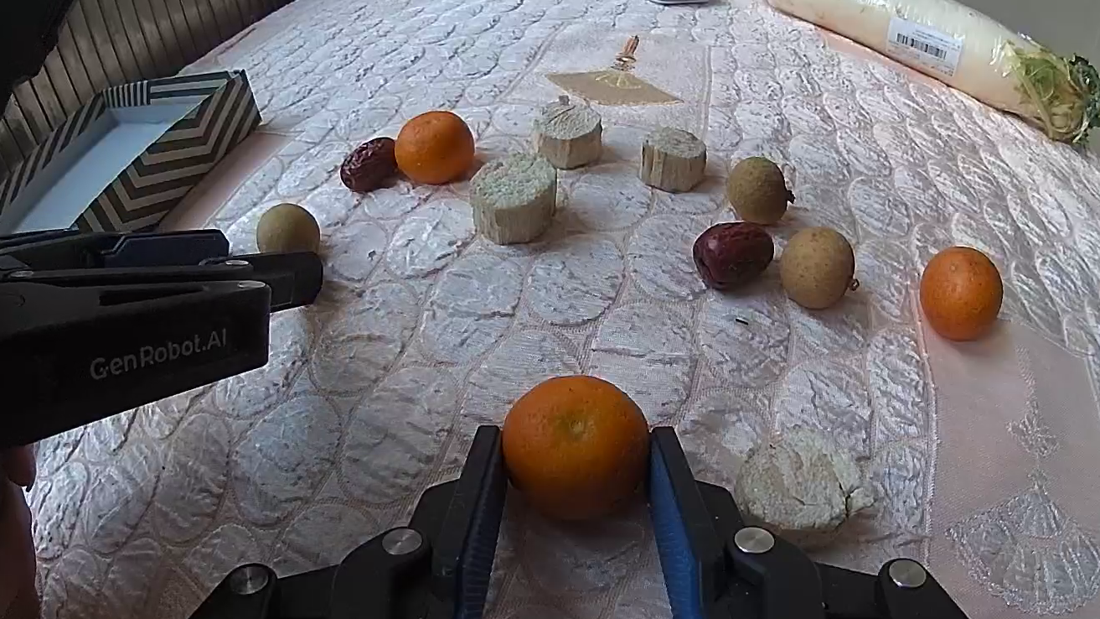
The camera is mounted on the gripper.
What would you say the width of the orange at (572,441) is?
Around 3.1 centimetres
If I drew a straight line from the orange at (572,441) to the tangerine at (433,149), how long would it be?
Around 13.6 centimetres
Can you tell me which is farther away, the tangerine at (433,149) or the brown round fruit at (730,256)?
The tangerine
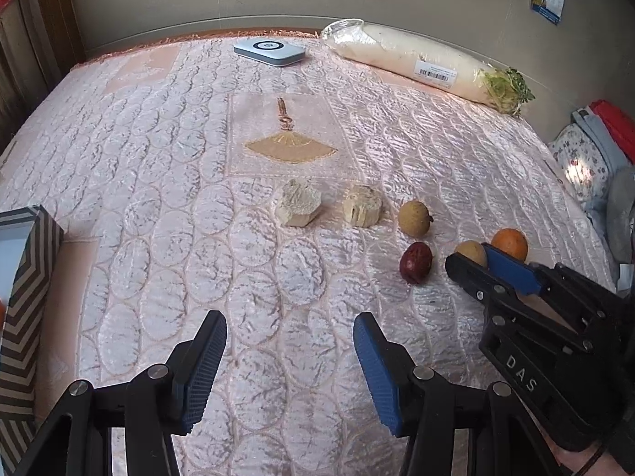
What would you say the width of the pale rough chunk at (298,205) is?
Around 2.6 centimetres
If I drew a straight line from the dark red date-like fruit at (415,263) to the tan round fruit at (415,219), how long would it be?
Around 3.2 centimetres
